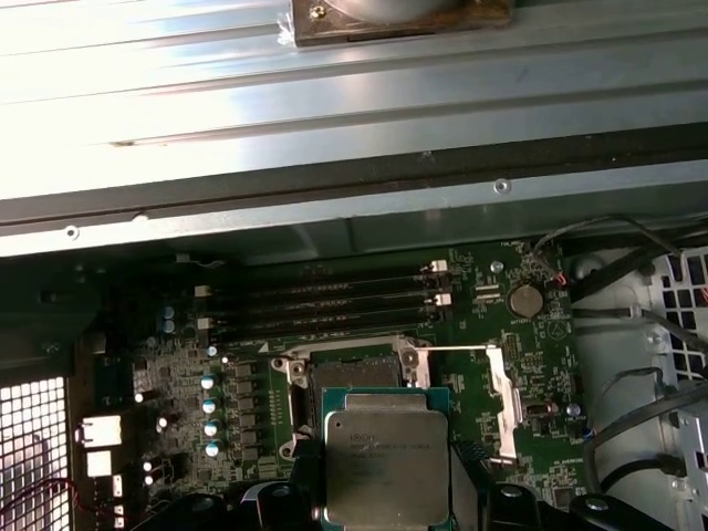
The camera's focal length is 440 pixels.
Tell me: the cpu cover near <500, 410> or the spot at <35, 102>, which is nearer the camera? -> the cpu cover near <500, 410>
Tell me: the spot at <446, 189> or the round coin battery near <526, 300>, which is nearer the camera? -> the spot at <446, 189>
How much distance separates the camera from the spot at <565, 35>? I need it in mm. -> It's roughly 312 mm from the lens.
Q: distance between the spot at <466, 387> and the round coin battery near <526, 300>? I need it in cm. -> 6.7 cm or so.
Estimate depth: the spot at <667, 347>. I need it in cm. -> That's 28.2 cm.
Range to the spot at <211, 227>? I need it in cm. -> Close to 13.8 cm.
